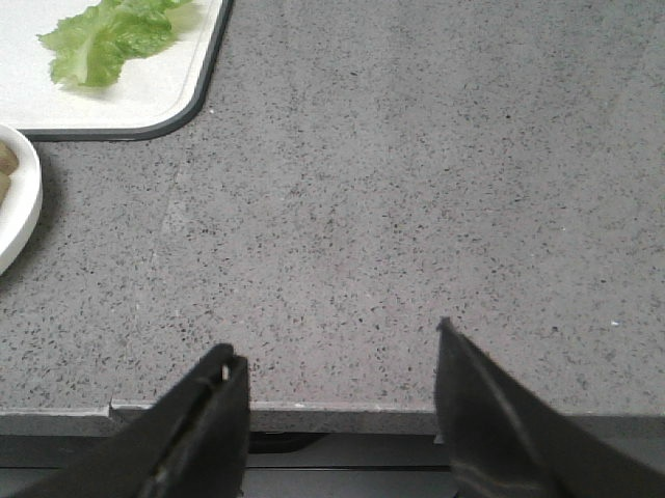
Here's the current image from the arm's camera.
do i go right to grab the plate at pixel 22,204? Return a boolean.
false
Checking: how far is the plate at pixel 22,204 from my camera right now? No need to be exact.
33 cm
